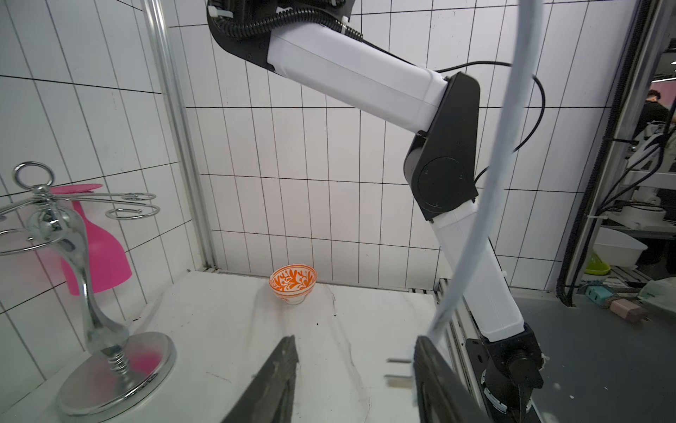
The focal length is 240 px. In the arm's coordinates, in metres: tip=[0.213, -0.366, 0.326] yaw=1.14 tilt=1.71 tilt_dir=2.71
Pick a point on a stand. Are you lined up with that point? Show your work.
Stand: pixel (82, 257)
Going straight down, the gripper lands: below the image
Error right in the image ≈ -0.379 m
Error up in the image ≈ 0.222 m
Image right, in the arm's axes = (cos(yaw), sin(yaw)) = (cos(1.14), sin(1.14)) = (0.418, 0.909)
Image up, in the arm's axes = (-sin(yaw), cos(yaw)) = (-0.909, 0.418)
Move = error right × image right + error up × image up = -0.379 × (0.418, 0.909) + 0.222 × (-0.909, 0.418) = (-0.360, -0.252) m
Goal = tip + move = (0.213, -0.366) + (-0.360, -0.252) = (-0.147, -0.618) m
Length of the move = √((-0.360)² + (-0.252)²) = 0.439 m
Lined up (within 0.02 m)? 0.439 ≥ 0.02, so no
